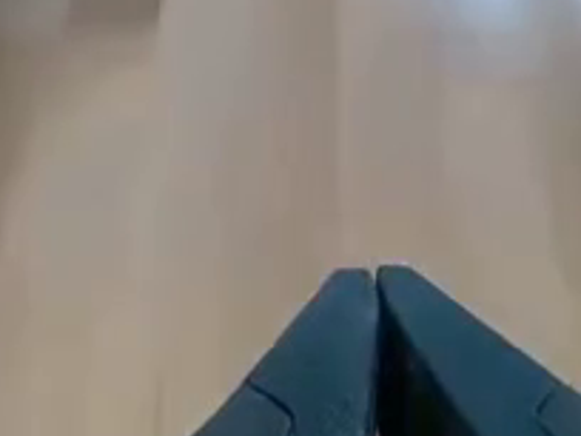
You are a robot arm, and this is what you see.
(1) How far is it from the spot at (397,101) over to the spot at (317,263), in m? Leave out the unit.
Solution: 0.110
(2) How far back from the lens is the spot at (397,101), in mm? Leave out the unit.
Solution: 448
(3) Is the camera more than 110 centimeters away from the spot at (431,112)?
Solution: No.
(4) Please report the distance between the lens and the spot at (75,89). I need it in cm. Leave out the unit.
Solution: 42.8
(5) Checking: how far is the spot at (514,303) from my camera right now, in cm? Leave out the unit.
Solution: 37.9
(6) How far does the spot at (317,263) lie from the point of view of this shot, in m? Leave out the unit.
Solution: 0.380
